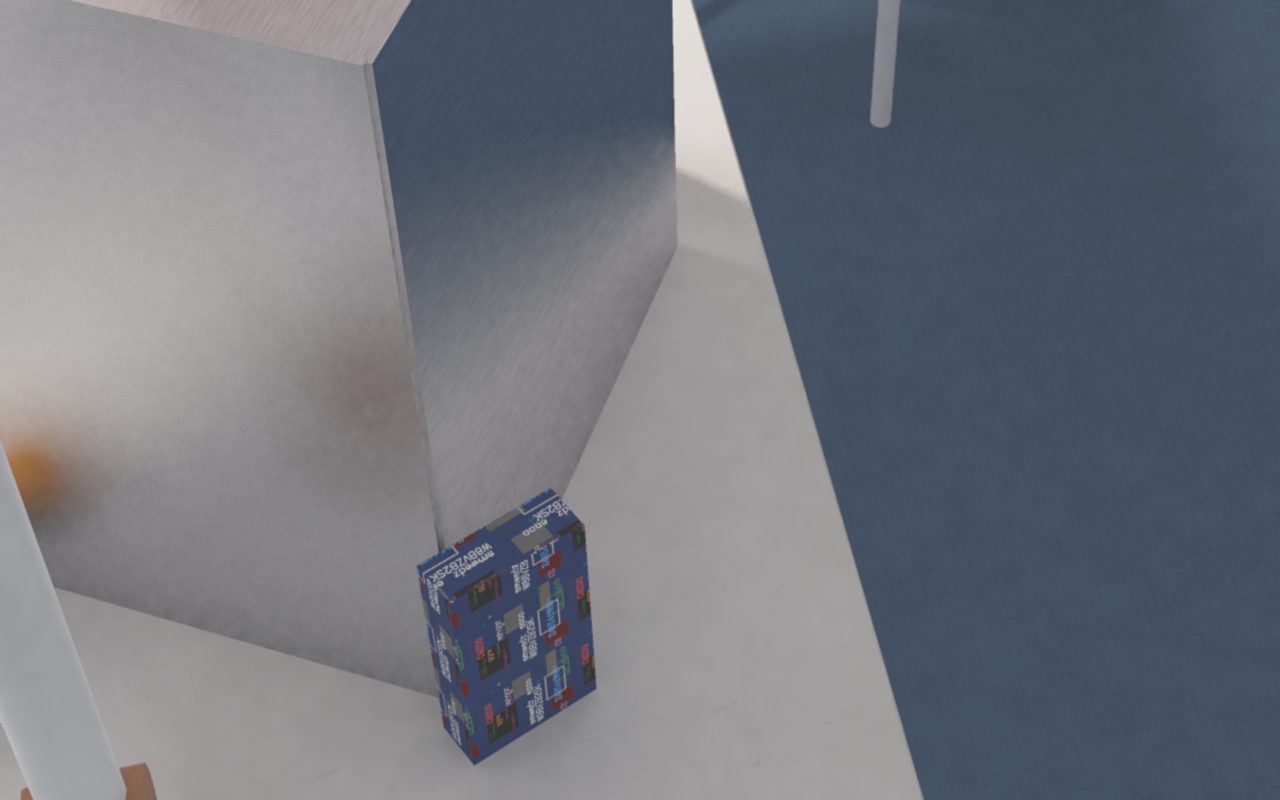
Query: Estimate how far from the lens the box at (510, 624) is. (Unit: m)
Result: approx. 1.45 metres
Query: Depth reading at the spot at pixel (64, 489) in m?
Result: approx. 1.53 metres
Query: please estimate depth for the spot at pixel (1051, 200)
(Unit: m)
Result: approx. 3.16 metres
